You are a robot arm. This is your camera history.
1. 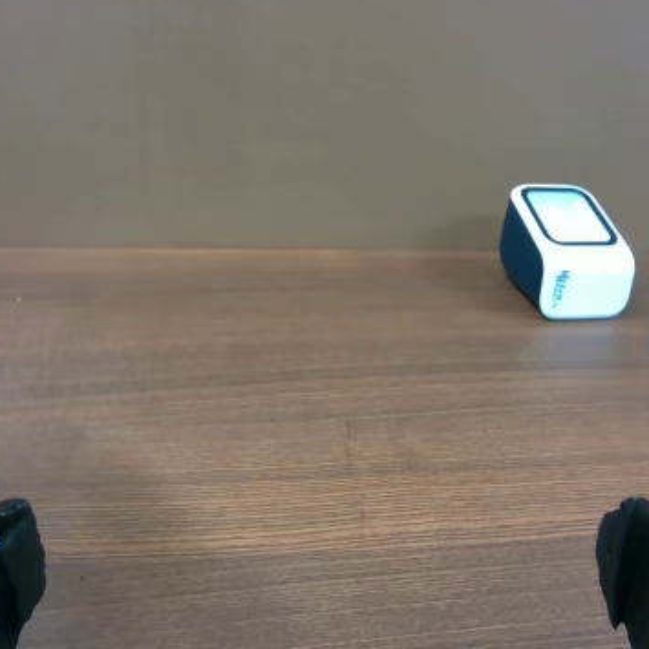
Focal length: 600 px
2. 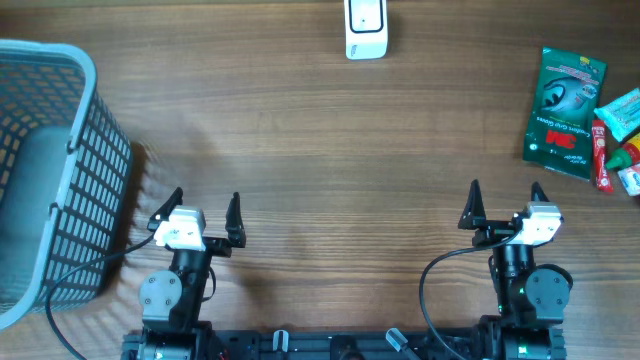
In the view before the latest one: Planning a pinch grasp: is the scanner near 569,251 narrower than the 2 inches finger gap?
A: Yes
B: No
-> B
